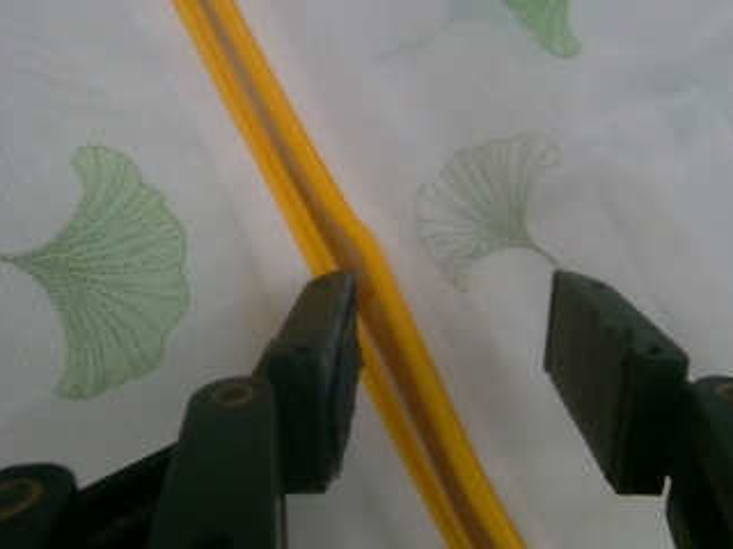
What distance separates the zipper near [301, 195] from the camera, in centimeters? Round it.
13 cm or so.

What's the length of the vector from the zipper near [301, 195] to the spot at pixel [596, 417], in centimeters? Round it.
The distance is about 9 cm.

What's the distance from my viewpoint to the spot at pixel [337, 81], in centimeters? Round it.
It's 14 cm away.

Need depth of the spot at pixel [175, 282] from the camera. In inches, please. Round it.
5 in.

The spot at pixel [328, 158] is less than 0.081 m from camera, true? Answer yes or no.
No

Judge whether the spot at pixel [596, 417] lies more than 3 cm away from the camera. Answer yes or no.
Yes

